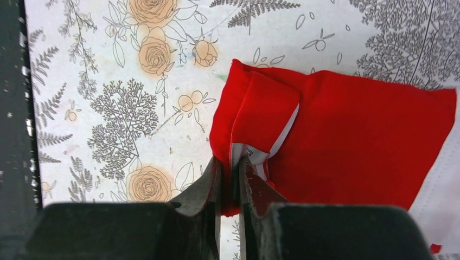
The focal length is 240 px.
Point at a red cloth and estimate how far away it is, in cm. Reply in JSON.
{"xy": [355, 156], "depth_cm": 14.6}
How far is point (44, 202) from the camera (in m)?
0.21
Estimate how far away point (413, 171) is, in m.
0.14
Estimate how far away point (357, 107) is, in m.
0.14
